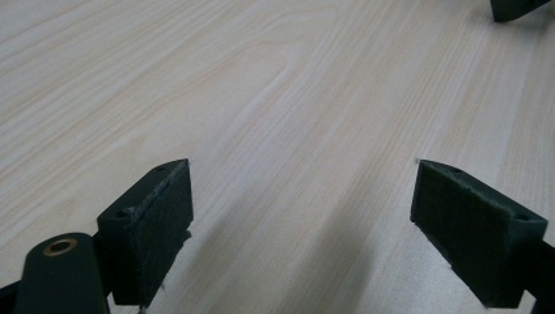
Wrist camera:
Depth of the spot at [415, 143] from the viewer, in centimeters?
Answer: I'd estimate 14.5 cm.
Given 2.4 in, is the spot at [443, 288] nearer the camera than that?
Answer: nope
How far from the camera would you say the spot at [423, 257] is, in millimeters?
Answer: It's about 117 mm away.
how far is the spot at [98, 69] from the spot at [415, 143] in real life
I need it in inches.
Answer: Approximately 6.9 in.
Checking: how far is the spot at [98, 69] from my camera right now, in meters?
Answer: The camera is 0.157 m from the spot at [98, 69].
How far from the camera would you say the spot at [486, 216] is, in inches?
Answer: 2.7 in or so.
